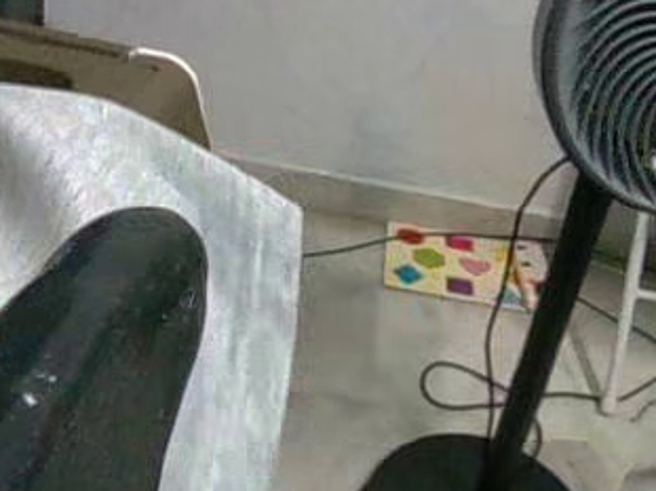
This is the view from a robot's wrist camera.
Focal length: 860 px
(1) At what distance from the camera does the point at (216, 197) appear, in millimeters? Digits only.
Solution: 281
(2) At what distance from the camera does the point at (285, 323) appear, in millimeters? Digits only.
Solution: 259
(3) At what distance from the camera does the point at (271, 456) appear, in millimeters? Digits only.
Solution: 231
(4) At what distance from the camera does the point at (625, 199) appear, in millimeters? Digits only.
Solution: 650
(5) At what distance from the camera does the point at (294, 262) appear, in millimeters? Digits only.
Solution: 275
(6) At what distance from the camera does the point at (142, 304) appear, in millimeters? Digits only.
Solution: 83
